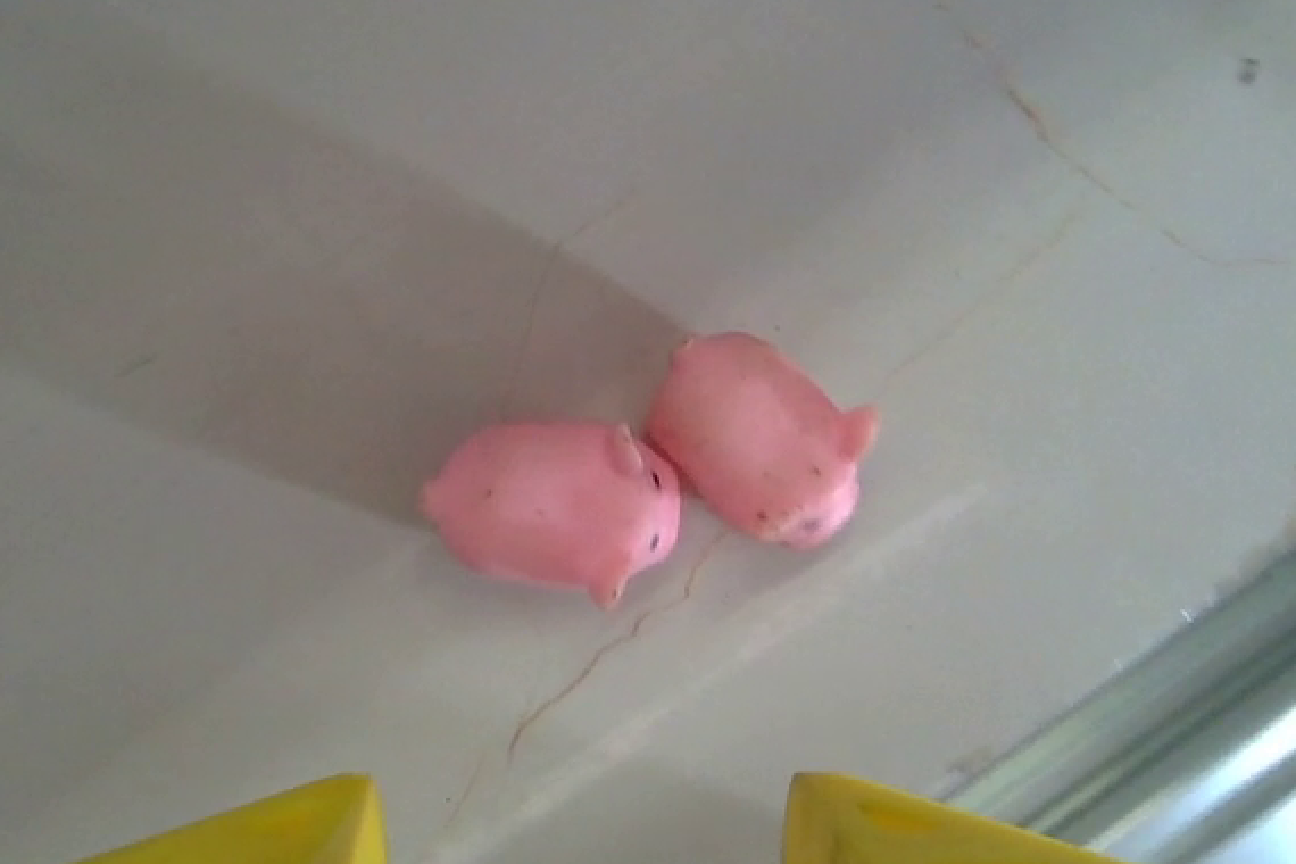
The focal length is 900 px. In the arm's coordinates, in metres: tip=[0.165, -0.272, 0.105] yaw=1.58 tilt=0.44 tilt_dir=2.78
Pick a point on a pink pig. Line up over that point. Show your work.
Pink pig: at (551, 505)
Spot straight below the gripper: (509, 641)
Gap right in the picture: about 0.005 m
Gap up in the picture: about 0.029 m
Picture right, in the arm's axes = (cos(yaw), sin(yaw)) = (cos(1.58), sin(1.58)) = (-0.009, 1.000)
Picture up, in the arm's axes = (-sin(yaw), cos(yaw)) = (-1.000, -0.009)
Move = gap right * picture right + gap up * picture up = 0.005 * (-0.009, 1.000) + 0.029 * (-1.000, -0.009) = (-0.029, 0.005) m
Target = tip + move = (0.165, -0.272) + (-0.029, 0.005) = (0.136, -0.267) m
Distance to move = sqrt((-0.029)^2 + 0.005^2) = 0.029 m
Lined up already (within 0.02 m)? 0.029 >= 0.02, so no
